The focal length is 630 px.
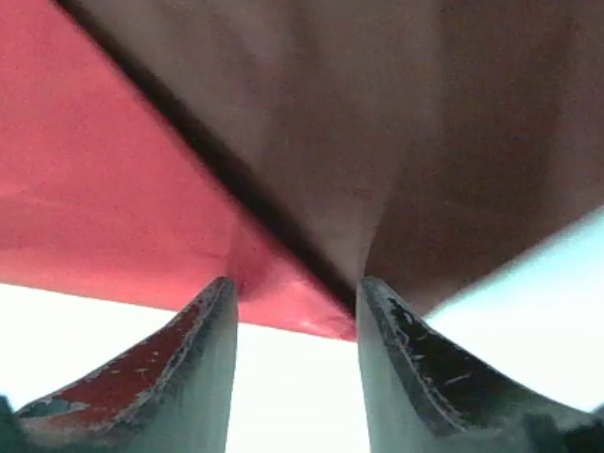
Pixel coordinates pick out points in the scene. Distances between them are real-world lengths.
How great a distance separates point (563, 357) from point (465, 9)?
7.9 centimetres

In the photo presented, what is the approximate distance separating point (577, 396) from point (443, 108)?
0.07 meters

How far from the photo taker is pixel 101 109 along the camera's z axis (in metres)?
0.16

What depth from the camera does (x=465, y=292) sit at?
14.1 cm

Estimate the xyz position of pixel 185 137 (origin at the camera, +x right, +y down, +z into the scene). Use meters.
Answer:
(-0.028, -0.022, 0.152)

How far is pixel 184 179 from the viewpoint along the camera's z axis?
15.4 centimetres

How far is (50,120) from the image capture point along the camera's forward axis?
0.16 metres

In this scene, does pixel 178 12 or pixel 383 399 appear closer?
pixel 383 399

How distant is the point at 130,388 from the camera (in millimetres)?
85

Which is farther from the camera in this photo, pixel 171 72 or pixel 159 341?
pixel 171 72

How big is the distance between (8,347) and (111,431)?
0.16 metres

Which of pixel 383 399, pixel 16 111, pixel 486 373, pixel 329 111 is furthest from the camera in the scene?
pixel 16 111

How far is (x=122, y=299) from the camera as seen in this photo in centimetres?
17.5

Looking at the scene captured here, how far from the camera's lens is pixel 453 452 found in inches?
2.55

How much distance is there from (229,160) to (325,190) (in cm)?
2.5

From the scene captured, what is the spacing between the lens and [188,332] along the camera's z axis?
10.9 centimetres

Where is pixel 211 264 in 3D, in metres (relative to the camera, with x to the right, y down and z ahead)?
(-0.023, 0.010, 0.159)

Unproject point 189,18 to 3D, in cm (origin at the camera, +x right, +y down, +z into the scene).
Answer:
(-2.5, -4.7, 14.0)

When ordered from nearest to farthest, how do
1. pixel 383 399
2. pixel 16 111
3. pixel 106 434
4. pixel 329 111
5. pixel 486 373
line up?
1. pixel 106 434
2. pixel 486 373
3. pixel 383 399
4. pixel 329 111
5. pixel 16 111

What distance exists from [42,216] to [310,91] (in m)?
0.09

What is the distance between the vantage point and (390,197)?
13.9cm

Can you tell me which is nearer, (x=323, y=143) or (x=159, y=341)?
(x=159, y=341)

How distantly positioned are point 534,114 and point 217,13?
0.231 feet
